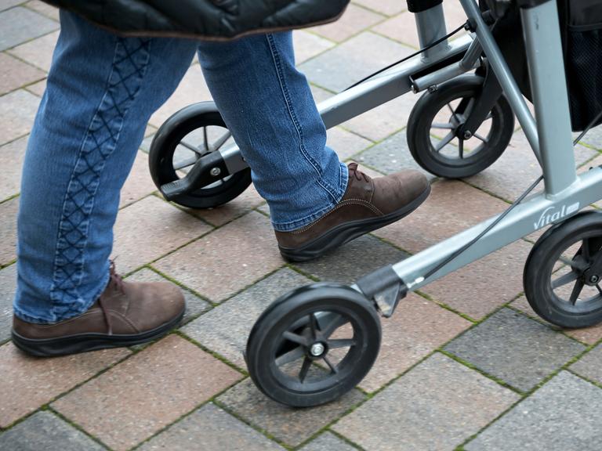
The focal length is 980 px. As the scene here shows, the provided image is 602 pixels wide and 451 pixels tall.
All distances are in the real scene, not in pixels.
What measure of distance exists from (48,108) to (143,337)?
64cm

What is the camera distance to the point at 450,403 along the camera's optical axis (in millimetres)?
2225

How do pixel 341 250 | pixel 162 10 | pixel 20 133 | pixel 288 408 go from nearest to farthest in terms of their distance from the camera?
pixel 162 10, pixel 288 408, pixel 341 250, pixel 20 133

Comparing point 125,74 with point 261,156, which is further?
point 261,156

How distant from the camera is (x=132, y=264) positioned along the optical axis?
2750 mm

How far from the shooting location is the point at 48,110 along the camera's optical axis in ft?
6.86

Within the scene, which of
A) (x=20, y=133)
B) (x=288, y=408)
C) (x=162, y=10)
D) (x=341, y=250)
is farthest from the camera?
(x=20, y=133)

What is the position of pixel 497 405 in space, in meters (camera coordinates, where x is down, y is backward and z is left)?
(0.41, -2.21, -0.44)

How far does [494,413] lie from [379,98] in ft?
3.35

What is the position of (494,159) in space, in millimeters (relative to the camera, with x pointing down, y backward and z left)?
(-204, -3021, -595)

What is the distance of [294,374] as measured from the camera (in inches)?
91.5

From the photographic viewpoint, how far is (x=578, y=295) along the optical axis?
2.43 metres

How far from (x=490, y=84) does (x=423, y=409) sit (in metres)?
1.05

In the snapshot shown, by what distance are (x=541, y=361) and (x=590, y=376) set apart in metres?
0.12

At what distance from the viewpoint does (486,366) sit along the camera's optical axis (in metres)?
2.33

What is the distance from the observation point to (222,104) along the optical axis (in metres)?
2.46

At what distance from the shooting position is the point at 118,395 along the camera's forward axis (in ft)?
7.52

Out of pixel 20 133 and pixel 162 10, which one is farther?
pixel 20 133

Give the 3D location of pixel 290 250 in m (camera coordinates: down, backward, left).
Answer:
(0.07, -2.69, 0.03)

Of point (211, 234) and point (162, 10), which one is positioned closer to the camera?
point (162, 10)

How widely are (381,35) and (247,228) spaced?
4.62ft

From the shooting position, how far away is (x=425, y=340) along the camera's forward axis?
242 centimetres

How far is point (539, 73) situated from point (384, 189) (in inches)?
28.8
